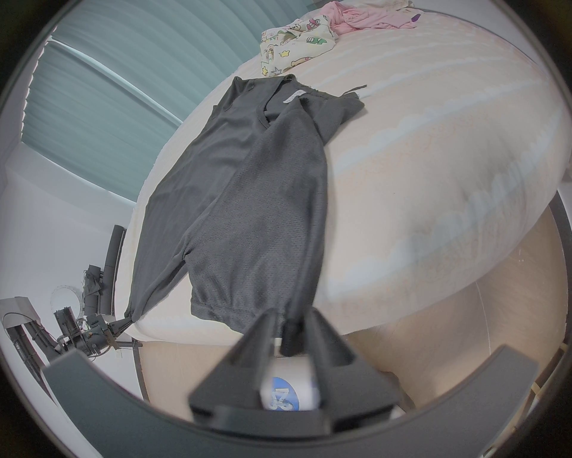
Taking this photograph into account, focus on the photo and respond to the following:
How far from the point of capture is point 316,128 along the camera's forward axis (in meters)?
0.142

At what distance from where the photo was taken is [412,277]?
0.226ft

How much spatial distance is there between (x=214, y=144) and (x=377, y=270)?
0.292 metres

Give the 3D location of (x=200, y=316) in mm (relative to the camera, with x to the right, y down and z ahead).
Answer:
(-87, 88, 132)

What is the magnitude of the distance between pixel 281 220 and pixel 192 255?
0.131 m

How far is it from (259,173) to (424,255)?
6.41 inches

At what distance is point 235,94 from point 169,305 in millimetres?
448

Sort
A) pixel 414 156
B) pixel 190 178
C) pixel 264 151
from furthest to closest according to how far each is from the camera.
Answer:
pixel 190 178 > pixel 264 151 > pixel 414 156

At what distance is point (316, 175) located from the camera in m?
0.127

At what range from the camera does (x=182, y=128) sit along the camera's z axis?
0.737 meters

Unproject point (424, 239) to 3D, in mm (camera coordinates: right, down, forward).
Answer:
(80, 6, 69)

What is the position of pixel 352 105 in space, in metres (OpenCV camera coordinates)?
(0.062, -0.114, 0.112)

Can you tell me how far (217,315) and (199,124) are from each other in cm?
62.1

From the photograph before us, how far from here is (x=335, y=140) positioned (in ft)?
0.384

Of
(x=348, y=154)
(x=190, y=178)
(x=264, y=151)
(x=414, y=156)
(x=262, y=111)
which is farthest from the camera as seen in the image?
(x=190, y=178)

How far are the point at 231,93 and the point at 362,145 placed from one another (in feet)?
1.232

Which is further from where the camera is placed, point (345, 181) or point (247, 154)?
point (247, 154)

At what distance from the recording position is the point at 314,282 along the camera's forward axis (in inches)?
3.82

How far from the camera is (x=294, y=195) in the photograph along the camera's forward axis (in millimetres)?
139

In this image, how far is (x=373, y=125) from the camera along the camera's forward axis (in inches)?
4.04

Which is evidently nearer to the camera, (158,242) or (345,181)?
(345,181)

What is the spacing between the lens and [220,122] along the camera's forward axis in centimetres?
27.1

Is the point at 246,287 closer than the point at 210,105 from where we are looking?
Yes
